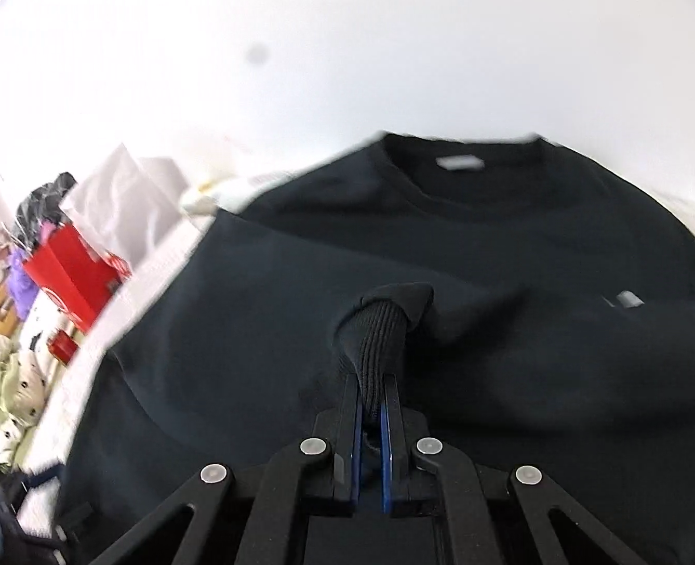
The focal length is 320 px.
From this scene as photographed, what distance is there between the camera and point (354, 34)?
27.2cm

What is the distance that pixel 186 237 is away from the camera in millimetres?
426

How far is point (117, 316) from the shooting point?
1.062ft

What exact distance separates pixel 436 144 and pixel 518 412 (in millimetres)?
268

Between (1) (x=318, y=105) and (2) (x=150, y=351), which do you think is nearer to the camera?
(2) (x=150, y=351)

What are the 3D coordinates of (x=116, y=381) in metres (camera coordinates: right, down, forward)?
(-0.228, 0.092, 0.244)

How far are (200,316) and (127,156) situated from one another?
37.7 cm

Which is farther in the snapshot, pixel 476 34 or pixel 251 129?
pixel 251 129

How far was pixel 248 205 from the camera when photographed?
38.6 centimetres

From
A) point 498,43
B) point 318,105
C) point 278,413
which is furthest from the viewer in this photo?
point 318,105

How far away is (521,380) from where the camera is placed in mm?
158

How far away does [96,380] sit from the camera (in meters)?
0.243

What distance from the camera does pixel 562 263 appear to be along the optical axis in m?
0.222

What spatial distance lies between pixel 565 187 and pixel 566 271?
0.096 metres

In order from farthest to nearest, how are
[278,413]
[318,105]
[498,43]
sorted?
[318,105], [498,43], [278,413]

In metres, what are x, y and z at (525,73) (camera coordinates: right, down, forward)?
(0.175, -0.216, 0.238)

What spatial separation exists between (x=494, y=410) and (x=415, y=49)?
1.093 feet

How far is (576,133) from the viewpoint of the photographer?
254mm

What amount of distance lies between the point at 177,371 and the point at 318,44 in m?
0.360

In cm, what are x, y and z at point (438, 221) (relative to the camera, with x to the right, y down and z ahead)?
(8.6, -5.9, 29.5)

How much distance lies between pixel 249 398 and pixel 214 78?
0.410 m

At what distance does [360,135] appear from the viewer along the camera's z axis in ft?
1.164

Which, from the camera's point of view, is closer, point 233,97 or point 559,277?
point 559,277
